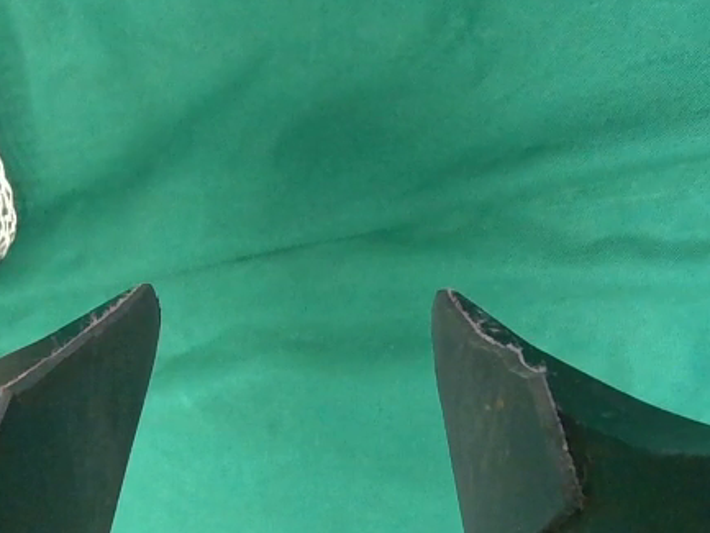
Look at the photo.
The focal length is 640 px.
The surface at 228,292 vs the surface at 66,20: is the first one nearer the camera? no
The surface at 213,338 vs the surface at 581,117: is the first one nearer the camera? no
distance from the surface at 664,271 to the surface at 213,338? Report lengths in mm. Digits only. 168
Please give distance of the surface at 159,94 from the surface at 66,20. Report lengths in mm. Digits only. 39
